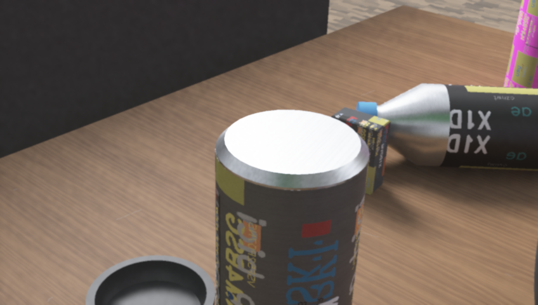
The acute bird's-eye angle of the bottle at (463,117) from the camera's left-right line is 2 deg.
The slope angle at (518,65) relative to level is 90 deg.
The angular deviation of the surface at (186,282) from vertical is 25 deg.
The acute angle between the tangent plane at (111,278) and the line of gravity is 5 deg.
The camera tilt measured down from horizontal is 29 deg.
